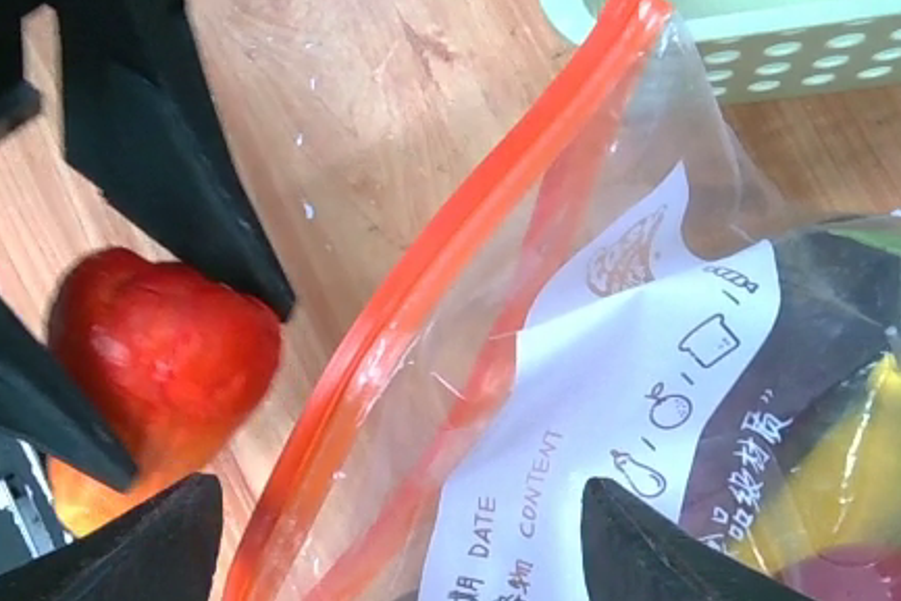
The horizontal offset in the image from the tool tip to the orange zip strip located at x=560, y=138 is 0.03 m to the right.
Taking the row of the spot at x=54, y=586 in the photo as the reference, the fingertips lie above it.
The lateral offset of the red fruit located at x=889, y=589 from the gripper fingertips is 0.10 m to the right.
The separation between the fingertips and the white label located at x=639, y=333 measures 0.06 m.
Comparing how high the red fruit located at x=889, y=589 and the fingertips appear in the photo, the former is lower.
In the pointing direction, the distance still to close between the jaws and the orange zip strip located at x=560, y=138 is 0.06 m.
